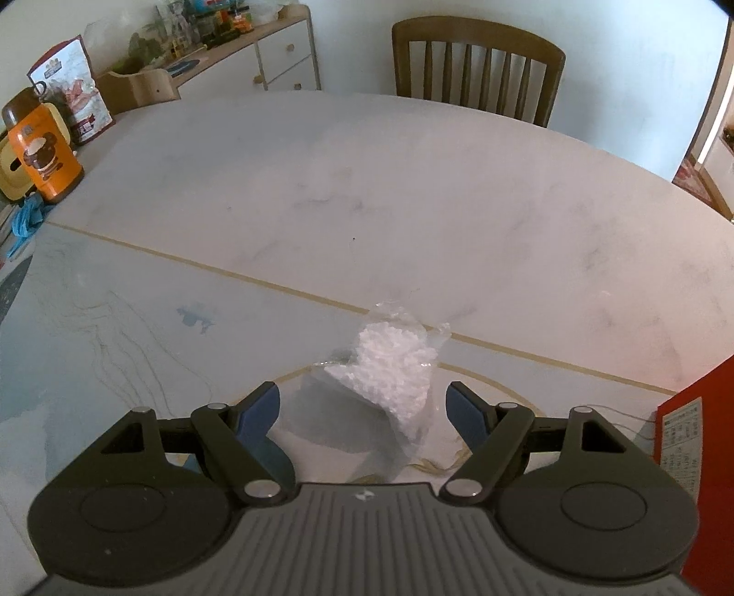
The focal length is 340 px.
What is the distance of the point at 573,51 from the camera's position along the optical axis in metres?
0.62

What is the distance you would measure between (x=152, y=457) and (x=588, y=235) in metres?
0.30

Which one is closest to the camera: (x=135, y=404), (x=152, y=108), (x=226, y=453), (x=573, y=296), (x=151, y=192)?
(x=226, y=453)

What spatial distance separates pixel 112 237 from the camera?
27.8 centimetres

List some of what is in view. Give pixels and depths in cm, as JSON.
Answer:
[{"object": "table", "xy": [413, 184], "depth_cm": 27.2}]

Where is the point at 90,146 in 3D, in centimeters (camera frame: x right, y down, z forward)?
(-52.7, -30.8, 44.6)

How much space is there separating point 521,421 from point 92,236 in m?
0.41

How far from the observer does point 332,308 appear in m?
0.21

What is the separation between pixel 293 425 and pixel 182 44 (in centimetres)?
100.3

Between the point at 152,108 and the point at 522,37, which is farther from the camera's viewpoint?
the point at 522,37

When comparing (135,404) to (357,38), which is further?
(357,38)

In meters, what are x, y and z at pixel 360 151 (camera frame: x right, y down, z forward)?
(-0.003, -0.147, 0.303)

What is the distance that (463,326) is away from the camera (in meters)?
0.20

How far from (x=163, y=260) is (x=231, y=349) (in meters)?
0.12

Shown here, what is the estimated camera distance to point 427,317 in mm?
204

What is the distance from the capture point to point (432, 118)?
334 millimetres

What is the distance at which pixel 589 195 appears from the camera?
25.8 centimetres

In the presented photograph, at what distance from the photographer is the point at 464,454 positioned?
15.9 cm
